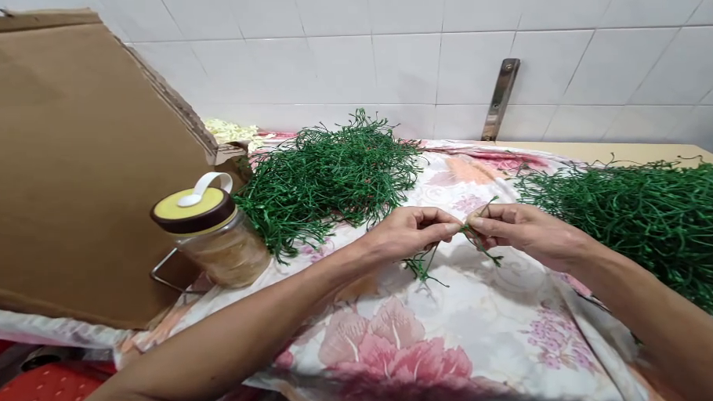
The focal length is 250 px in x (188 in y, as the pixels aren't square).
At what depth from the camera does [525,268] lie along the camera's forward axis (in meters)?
0.341

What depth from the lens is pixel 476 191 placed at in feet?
1.527

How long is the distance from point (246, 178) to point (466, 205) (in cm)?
40.4

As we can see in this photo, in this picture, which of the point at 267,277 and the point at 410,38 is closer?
the point at 267,277

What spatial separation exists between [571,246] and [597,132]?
59.2 centimetres

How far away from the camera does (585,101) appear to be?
0.485m

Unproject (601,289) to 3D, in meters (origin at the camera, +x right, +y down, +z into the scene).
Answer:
(0.243, 0.117, 0.238)

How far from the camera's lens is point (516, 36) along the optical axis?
40.3 centimetres

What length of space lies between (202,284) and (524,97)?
2.546 ft

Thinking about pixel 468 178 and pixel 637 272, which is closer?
pixel 637 272

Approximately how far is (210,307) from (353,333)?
0.615 ft

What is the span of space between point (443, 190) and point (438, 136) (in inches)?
11.03

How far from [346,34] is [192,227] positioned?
54.2cm

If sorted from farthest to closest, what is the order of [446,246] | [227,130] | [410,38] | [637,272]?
[227,130] → [410,38] → [446,246] → [637,272]

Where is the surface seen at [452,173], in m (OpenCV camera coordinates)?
(0.206, -0.075, 0.516)

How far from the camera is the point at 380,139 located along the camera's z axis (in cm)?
56.0

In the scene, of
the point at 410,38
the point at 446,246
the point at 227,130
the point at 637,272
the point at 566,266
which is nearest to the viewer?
the point at 637,272

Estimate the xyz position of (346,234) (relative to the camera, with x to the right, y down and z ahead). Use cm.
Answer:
(-1.3, 7.0, 43.6)

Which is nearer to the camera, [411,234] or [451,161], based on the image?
[411,234]

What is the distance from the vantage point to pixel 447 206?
447 mm

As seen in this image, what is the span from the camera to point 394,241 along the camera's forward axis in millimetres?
279

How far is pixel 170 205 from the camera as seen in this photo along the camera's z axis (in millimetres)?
282

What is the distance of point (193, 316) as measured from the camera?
377mm
